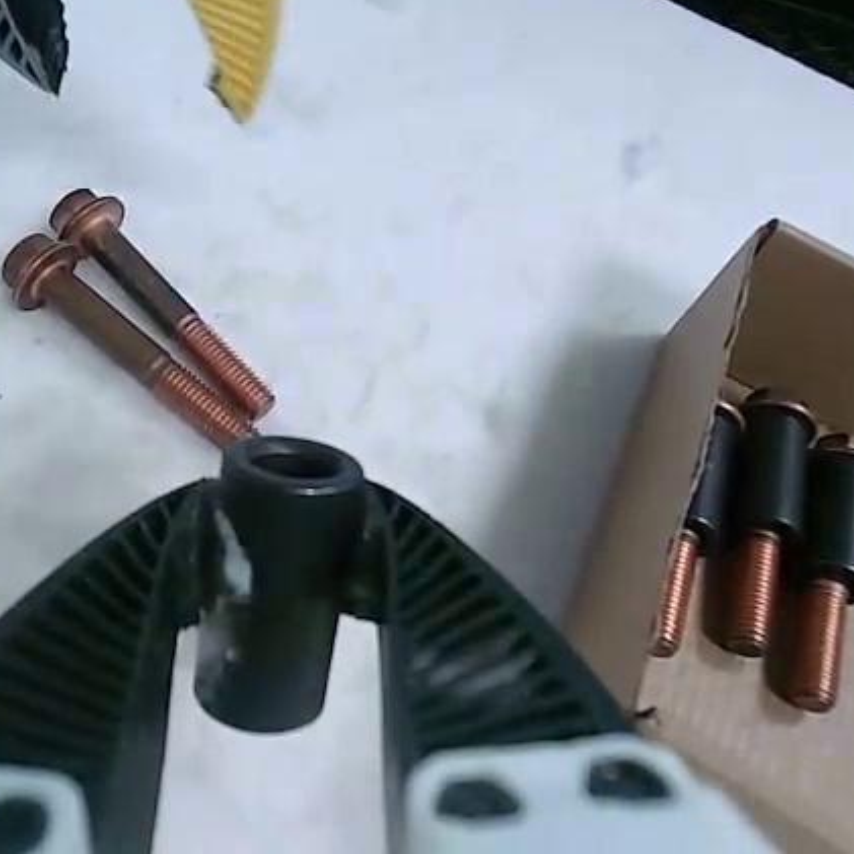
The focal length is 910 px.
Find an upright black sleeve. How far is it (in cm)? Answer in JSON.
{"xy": [276, 591], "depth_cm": 12.2}
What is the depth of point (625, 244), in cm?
29.9
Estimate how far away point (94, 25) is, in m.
0.301
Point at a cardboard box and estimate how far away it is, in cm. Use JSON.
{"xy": [710, 353], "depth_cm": 21.6}
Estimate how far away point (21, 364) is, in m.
0.218
